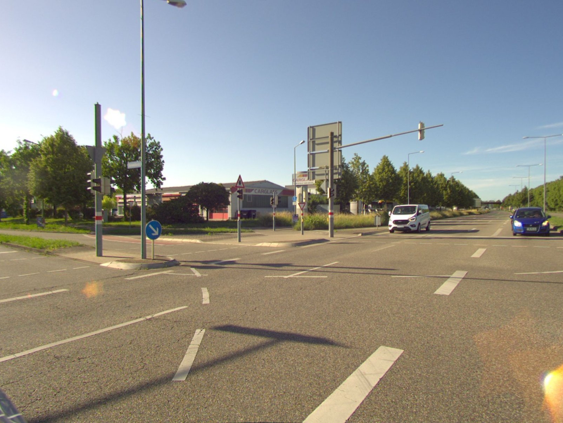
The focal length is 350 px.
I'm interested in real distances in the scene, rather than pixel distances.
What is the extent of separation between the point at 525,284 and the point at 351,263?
443 centimetres

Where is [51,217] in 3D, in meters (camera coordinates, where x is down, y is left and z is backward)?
(1.02, 40.51, -59.86)

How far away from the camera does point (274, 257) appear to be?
12.6 meters

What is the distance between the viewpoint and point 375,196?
1916 inches

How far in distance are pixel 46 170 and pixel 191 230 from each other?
51.3ft

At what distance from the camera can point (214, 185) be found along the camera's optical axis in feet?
130

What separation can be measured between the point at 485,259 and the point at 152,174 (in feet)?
122

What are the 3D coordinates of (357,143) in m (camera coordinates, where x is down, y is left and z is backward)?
(-3.76, -4.36, -20.38)

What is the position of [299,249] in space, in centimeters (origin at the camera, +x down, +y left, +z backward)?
(160, -80, -1547)

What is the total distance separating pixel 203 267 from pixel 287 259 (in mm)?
2996

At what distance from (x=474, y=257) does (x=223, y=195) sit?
3066 centimetres

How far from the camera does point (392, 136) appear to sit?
1935 centimetres

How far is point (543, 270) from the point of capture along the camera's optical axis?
29.9ft

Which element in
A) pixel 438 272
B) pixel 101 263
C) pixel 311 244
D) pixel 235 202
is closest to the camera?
pixel 438 272

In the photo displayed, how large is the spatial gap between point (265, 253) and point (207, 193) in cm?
2630

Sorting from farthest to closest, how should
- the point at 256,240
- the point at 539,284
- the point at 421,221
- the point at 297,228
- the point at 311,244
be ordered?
1. the point at 297,228
2. the point at 421,221
3. the point at 256,240
4. the point at 311,244
5. the point at 539,284

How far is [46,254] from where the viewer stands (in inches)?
545

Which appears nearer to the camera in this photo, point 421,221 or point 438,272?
point 438,272

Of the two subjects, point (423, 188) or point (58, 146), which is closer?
point (58, 146)

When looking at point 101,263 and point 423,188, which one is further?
point 423,188

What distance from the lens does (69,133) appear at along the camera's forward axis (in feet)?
111

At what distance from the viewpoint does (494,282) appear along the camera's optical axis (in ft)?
25.0

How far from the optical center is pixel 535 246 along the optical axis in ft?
49.3
